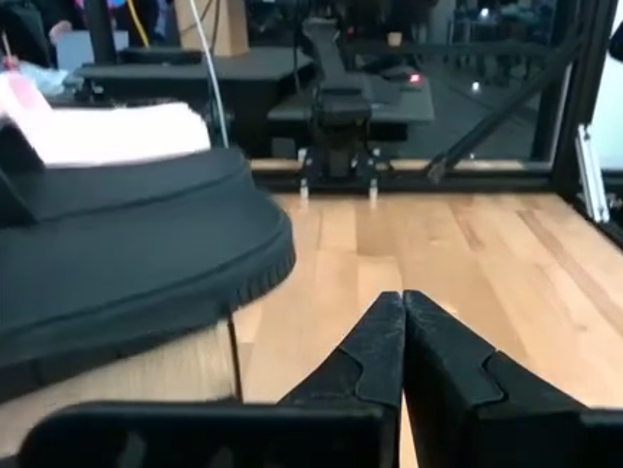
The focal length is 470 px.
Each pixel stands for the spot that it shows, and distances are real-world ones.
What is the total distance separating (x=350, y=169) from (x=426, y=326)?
677 millimetres

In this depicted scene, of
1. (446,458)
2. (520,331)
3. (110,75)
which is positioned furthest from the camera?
(110,75)

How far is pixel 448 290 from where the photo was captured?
0.479 m

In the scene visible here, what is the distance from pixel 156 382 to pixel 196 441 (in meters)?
0.143

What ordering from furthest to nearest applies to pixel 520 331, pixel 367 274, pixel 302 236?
1. pixel 302 236
2. pixel 367 274
3. pixel 520 331

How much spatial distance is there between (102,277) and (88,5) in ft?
3.660

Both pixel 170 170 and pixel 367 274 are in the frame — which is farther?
pixel 367 274

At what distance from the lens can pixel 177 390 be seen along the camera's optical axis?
16.4cm

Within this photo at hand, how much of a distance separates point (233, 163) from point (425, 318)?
8.62 inches

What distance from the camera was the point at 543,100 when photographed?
701 millimetres

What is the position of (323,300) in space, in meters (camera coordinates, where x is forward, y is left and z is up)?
(0.474, -0.013, -0.067)

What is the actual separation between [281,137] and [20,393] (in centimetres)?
95.1

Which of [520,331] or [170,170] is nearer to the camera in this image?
[170,170]

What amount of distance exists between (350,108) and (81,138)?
0.410 metres

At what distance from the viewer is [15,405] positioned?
0.155 m

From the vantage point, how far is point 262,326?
1.449ft

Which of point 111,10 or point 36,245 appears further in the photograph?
point 111,10

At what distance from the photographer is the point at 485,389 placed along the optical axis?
0.059 meters

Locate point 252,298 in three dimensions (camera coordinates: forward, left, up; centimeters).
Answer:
(18.2, 2.2, -2.5)

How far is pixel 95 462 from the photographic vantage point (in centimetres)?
3.8

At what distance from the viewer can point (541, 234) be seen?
0.594 metres

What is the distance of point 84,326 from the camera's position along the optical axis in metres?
0.150

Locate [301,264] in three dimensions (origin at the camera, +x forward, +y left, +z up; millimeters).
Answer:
(546, 10, -35)
